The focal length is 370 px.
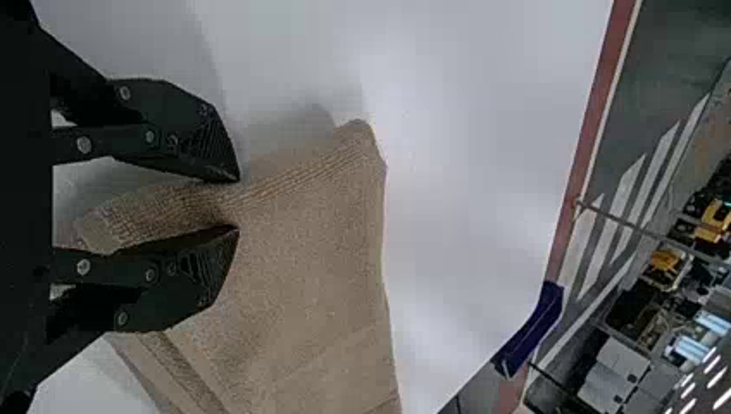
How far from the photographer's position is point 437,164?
32.7 cm

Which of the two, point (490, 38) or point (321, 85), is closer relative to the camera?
point (321, 85)

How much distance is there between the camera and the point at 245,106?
197mm

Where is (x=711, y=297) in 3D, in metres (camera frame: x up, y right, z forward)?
(-1.820, 6.814, 7.298)

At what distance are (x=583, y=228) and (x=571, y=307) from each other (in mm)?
1741

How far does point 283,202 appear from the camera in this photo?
21.3cm

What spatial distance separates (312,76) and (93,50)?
0.339 feet

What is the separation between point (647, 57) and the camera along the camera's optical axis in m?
2.805

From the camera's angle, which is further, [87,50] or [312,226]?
[312,226]

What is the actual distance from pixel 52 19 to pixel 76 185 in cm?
6.7

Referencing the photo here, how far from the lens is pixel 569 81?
1.376ft

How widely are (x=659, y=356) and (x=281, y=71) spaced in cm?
924.7

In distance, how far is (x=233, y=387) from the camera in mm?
243

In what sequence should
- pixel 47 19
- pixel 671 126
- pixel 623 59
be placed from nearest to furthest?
pixel 47 19, pixel 623 59, pixel 671 126

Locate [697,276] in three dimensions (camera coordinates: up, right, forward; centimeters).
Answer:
(-138.3, 641.4, 714.8)

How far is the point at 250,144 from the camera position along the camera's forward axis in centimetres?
20.9

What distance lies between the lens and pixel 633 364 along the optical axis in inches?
264.85

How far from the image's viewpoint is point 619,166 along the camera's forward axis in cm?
355.1

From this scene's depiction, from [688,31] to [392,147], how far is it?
4198 mm

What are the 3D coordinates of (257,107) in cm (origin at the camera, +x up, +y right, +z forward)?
(5.3, -5.8, 20.2)

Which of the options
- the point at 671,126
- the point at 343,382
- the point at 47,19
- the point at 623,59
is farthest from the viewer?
the point at 671,126

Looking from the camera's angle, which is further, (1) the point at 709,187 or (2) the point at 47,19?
(1) the point at 709,187

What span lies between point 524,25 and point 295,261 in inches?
10.91
